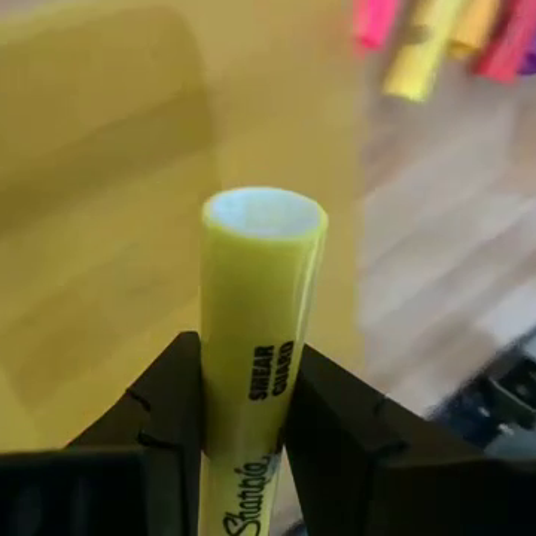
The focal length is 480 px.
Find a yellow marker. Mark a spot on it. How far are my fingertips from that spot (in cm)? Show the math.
Where the fingertips would meet: pixel (247, 356), depth ≈ 11.0 cm
Yellow marker: pixel (414, 67), depth ≈ 20.3 cm
Ahead = object depth − fingertip depth = 20.3 − 11.0 = 9.3 cm
Right of the fingertips ≈ 8.0 cm
Down from the fingertips ≈ -10.6 cm
Distance = √(ahead² + right² + down²) = √(9.3² + 8.0² + (-10.6)²) = 16.2 cm
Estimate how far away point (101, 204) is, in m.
0.17
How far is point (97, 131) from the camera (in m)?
0.16
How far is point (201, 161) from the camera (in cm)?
18.7
